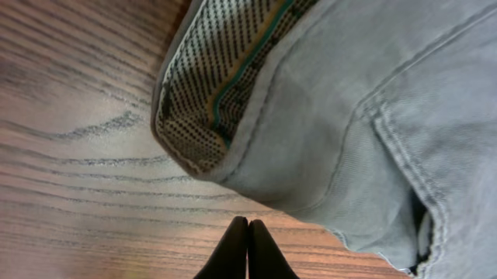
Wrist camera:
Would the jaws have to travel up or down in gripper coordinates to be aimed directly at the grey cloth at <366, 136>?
For pointing at the grey cloth at <366, 136>, the required vertical shift in gripper coordinates is up.
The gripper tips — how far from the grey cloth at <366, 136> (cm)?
From the fingertips, the distance to the grey cloth at <366, 136> comes to 5.9cm.
